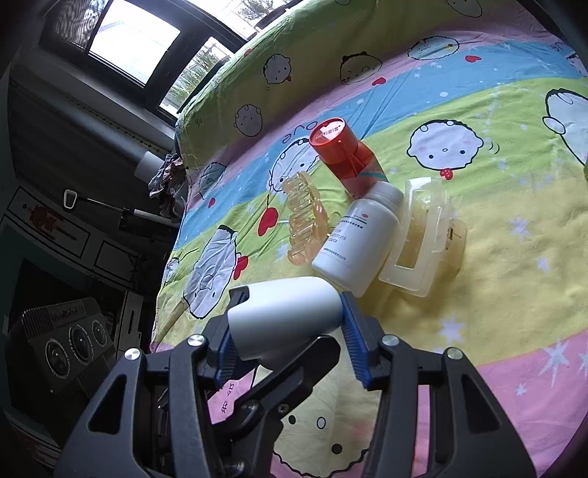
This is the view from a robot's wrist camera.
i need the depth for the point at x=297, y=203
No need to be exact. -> 22 cm
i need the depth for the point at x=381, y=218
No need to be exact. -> 14 cm
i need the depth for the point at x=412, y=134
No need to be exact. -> 19 cm
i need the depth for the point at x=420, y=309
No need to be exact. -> 13 cm
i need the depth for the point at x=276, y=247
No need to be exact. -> 26 cm
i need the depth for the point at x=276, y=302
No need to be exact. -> 9 cm
